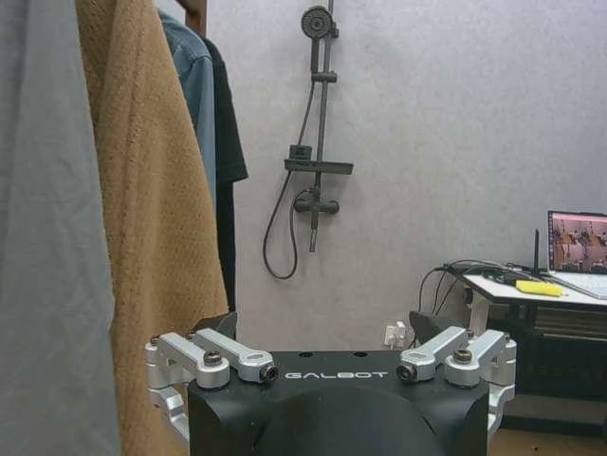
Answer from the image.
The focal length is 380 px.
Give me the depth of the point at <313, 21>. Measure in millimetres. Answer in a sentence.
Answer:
The point at <313, 21> has a depth from the camera of 1339 millimetres.
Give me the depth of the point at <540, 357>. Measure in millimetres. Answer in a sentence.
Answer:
The point at <540, 357> has a depth from the camera of 1353 millimetres.
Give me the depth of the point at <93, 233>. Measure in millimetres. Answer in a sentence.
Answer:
The point at <93, 233> has a depth from the camera of 197 millimetres.
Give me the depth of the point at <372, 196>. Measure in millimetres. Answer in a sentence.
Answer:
The point at <372, 196> has a depth from the camera of 1593 millimetres.
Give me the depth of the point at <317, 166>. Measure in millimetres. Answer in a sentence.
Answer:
The point at <317, 166> has a depth from the camera of 1477 millimetres.
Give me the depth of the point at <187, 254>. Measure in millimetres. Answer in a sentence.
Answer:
The point at <187, 254> has a depth from the camera of 289 millimetres.
